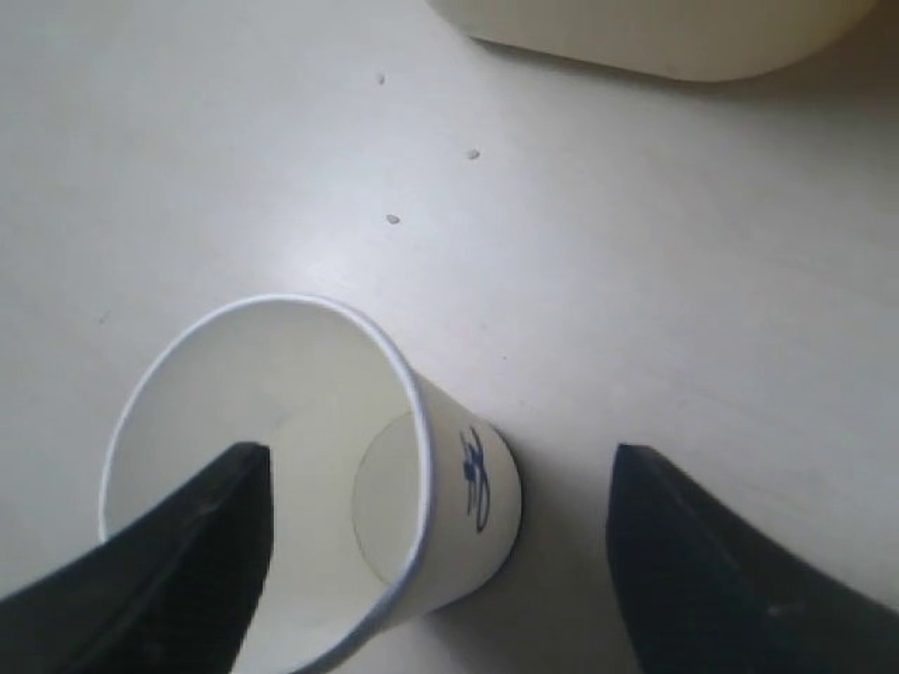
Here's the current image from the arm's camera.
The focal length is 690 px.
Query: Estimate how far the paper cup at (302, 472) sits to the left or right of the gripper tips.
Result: Left by 3.9 cm
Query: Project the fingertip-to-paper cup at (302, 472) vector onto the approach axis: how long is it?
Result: Around 6.5 cm
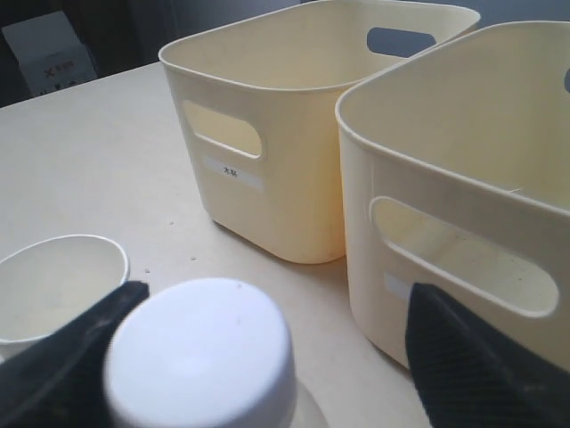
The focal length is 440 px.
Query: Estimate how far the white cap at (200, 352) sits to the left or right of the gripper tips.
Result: Left by 1.5 cm
